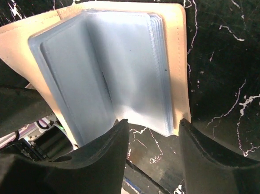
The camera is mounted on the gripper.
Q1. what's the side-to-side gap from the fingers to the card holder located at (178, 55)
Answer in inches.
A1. 0.6 inches to the right.

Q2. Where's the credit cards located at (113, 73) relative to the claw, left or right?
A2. Left.

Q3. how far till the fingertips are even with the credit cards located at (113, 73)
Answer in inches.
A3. About 1.1 inches.

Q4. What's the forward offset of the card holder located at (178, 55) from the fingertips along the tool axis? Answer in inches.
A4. About 0.5 inches.

